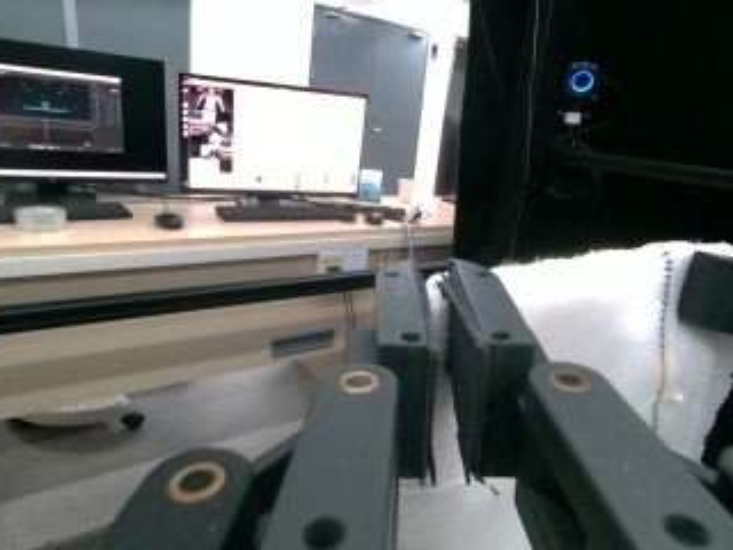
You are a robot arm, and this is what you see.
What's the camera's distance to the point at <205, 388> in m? 1.90 m
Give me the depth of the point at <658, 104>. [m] 1.14 m
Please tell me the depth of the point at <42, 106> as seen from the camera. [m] 1.32 m
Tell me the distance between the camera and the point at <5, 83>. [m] 1.26 m
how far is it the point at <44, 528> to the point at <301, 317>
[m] 0.83 m
